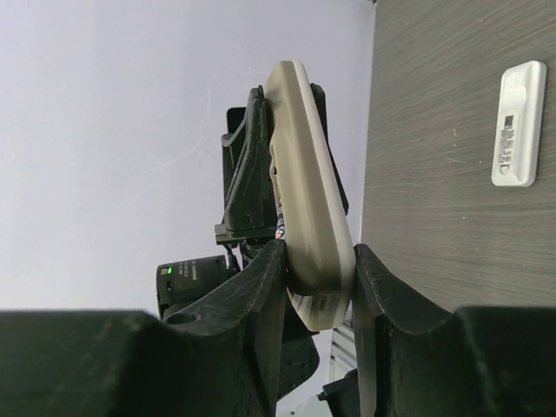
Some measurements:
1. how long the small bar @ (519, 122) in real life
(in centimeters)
It comes to about 13.2 centimeters.
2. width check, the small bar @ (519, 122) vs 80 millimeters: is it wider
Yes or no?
no
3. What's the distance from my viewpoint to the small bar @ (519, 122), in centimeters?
Depth: 39.2 centimeters.
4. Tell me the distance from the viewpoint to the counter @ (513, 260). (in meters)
The counter @ (513, 260) sits about 0.405 meters away.
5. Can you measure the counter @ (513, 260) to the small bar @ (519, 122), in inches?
~5.8 inches
